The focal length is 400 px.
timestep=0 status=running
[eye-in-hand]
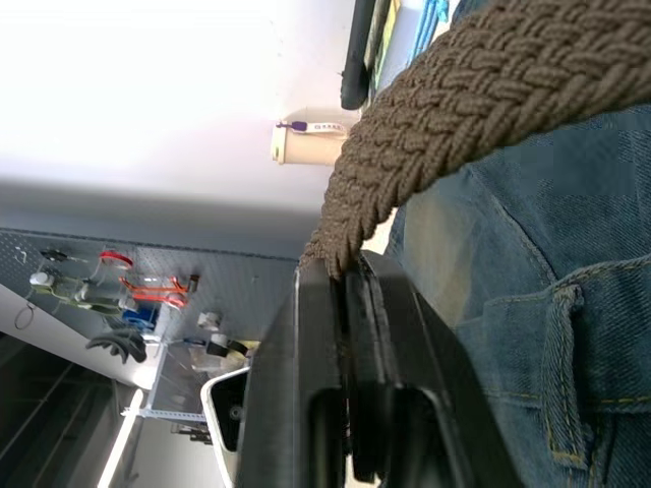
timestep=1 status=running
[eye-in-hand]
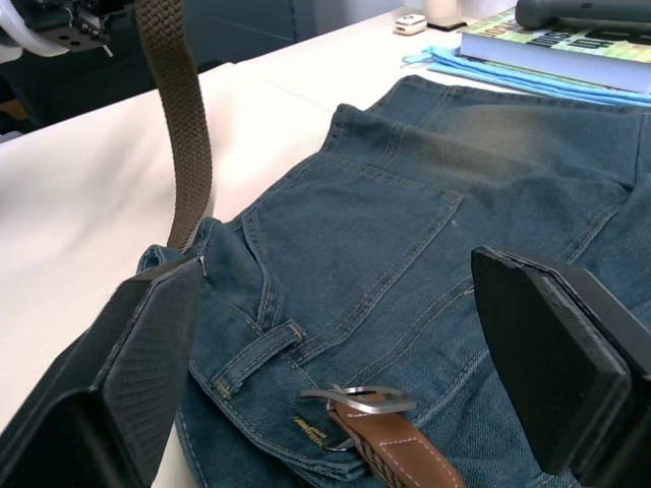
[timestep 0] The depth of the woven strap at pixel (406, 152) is 74 mm.
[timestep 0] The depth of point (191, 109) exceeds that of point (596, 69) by 785 mm.
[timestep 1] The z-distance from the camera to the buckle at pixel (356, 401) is 178 mm.
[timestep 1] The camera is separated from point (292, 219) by 325 mm.
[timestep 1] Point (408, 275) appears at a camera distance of 265 mm.
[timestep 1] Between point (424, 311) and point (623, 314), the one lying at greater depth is point (424, 311).
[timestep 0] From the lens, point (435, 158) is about 71 mm away.
